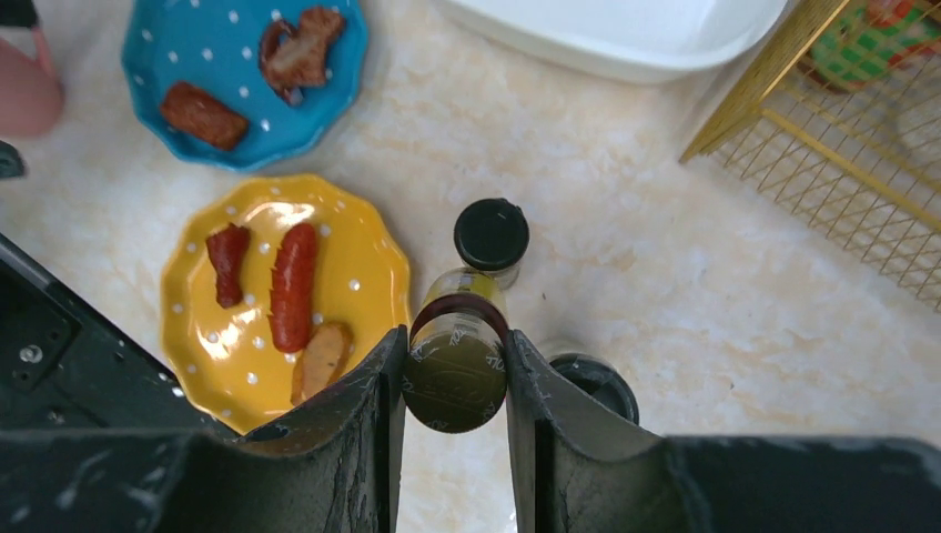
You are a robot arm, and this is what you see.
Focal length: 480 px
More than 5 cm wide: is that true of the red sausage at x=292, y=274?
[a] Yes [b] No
b
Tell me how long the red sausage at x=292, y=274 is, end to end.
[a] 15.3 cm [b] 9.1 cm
b
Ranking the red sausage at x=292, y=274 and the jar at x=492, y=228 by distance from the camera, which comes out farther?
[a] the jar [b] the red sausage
b
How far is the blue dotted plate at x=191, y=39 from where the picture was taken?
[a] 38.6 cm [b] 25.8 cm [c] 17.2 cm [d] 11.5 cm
a
